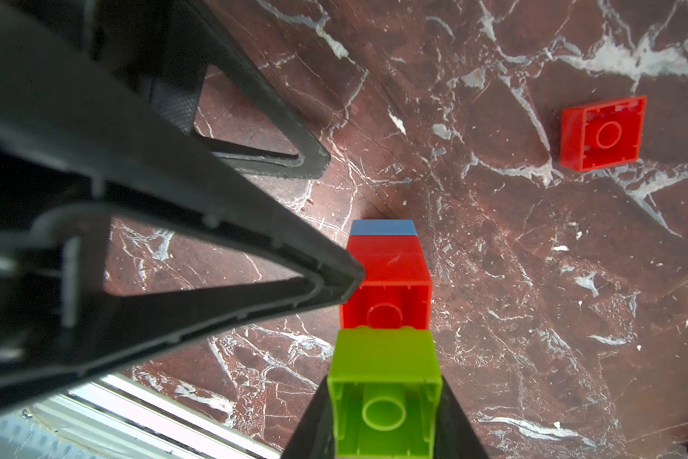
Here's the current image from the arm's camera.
How much is the width of the lime green brick? Measure in m.
Answer:
About 0.033 metres
How far away does the lime green brick sit from the point where this was shot? Measure in m.
Answer:
About 0.077 metres
